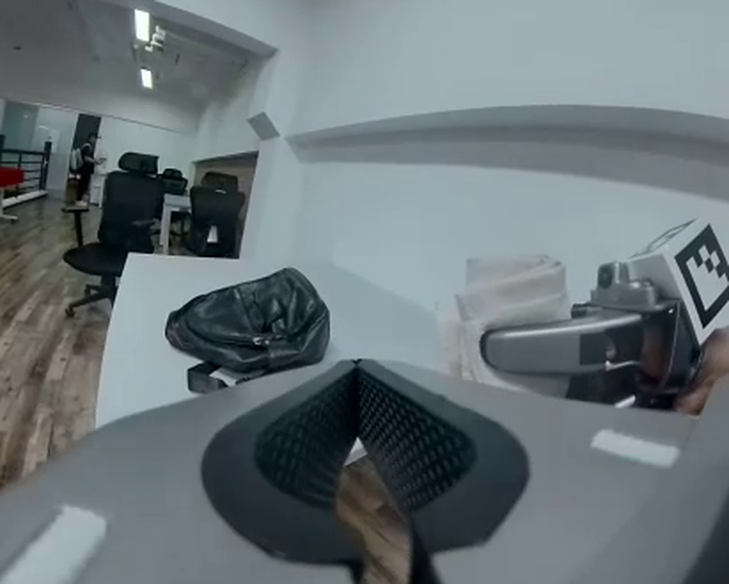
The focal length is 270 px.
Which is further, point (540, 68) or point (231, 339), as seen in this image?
point (540, 68)

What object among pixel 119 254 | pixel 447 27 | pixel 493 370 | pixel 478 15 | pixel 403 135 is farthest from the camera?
pixel 119 254

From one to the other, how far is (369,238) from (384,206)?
0.174 meters

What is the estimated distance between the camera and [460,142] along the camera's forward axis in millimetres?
903

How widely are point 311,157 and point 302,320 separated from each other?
4.919ft

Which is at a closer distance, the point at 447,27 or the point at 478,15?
the point at 478,15

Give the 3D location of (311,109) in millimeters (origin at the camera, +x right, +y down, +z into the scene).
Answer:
(-331, -1115, 1385)

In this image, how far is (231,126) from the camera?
2.934 metres

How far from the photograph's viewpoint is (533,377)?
0.552 feet

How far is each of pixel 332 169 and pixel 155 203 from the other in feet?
4.546

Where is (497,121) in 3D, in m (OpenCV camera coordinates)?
(0.468, -0.564, 0.746)

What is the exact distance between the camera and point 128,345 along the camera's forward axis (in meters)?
0.426

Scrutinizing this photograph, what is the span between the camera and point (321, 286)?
107.0 cm

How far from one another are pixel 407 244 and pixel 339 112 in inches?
30.96

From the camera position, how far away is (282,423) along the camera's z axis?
76 millimetres

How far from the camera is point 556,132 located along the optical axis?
0.656 metres

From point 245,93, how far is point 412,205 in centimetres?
313.3

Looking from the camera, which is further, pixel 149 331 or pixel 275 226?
pixel 275 226

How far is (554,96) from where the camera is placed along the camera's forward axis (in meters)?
0.525

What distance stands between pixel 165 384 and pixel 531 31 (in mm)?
1290

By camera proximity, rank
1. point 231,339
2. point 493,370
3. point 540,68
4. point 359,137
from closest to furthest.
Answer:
point 493,370 → point 231,339 → point 540,68 → point 359,137

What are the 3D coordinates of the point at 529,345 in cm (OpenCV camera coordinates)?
(10.3, 3.7, 15.8)

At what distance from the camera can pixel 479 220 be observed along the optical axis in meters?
0.893
